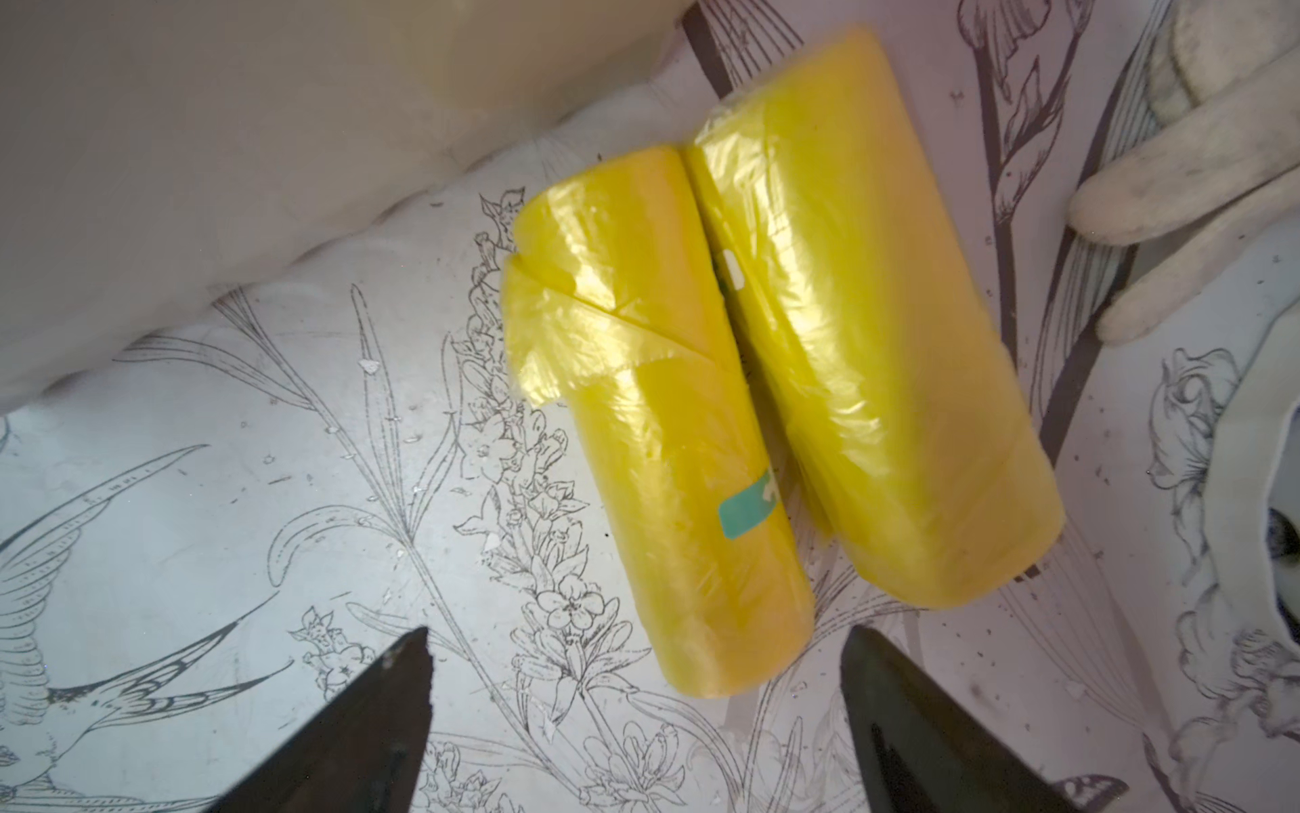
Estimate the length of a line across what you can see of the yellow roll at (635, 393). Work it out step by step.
Physical span ≈ 12.9 cm
Edge pixels: (571, 178), (725, 695)
Span in pixels = √((725 - 571)² + (695 - 178)²) = 539 px
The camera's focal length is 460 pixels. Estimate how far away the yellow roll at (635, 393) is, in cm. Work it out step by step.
Distance = focal length · physical span / span in pixels = 460 · 12.9 / 539 = 11.0 cm
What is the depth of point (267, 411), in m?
0.152
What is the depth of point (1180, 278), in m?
0.140
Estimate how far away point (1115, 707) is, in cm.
18.1
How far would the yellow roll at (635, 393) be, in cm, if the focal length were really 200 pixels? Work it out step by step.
Distance = focal length · physical span / span in pixels = 200 · 12.9 / 539 = 4.8 cm
